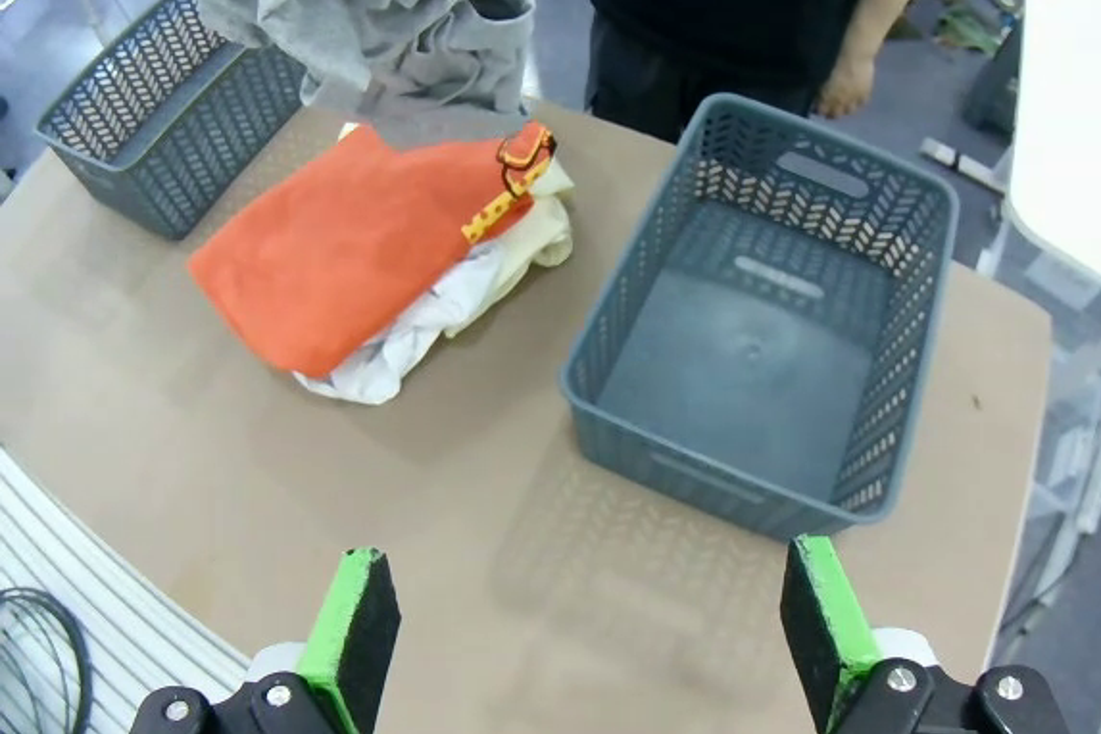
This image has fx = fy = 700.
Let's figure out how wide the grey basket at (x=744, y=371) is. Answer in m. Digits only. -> 0.223
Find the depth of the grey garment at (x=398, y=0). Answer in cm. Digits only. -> 27.2
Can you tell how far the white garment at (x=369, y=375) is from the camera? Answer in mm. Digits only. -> 528
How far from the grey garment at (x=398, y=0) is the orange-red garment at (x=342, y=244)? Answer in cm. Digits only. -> 25.4
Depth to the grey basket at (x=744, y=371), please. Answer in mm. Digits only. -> 568
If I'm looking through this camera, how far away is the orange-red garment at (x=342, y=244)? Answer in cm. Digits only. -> 49.2
